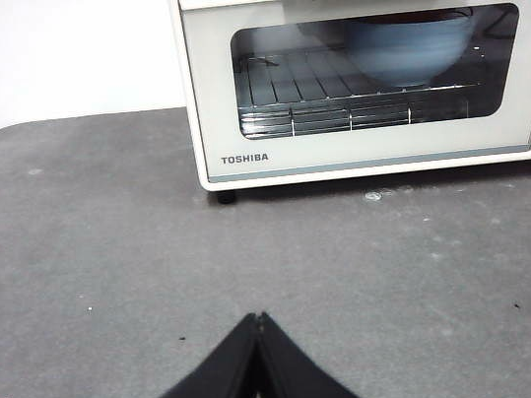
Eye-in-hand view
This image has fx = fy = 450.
* **axial distance tip to the blue bowl seen at [409, 43]:** 27.7 cm
* **sideways offset of the blue bowl seen at [409, 43] from fingertips:** right: 12.2 cm
